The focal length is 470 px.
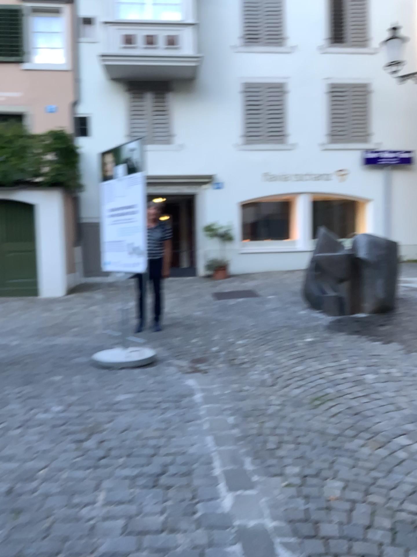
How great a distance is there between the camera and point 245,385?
4.07 meters

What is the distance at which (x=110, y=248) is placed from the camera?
492 centimetres

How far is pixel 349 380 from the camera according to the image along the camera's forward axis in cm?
399

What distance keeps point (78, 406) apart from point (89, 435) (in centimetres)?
57

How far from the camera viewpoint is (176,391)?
13.0 ft

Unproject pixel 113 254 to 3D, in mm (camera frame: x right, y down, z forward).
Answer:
(-995, -187, 4926)

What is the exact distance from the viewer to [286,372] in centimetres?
435

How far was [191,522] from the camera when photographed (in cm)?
214

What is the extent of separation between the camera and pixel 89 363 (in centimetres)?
486

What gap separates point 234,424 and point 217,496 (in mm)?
920

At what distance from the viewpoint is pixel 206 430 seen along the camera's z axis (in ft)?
10.4

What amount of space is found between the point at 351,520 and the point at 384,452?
736mm

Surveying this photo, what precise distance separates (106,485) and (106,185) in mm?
3214

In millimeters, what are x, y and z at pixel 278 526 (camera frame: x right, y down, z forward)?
(315, 1136, 2098)

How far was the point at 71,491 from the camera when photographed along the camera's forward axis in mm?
2420

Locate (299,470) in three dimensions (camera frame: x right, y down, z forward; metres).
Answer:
(0.51, 1.09, 2.60)
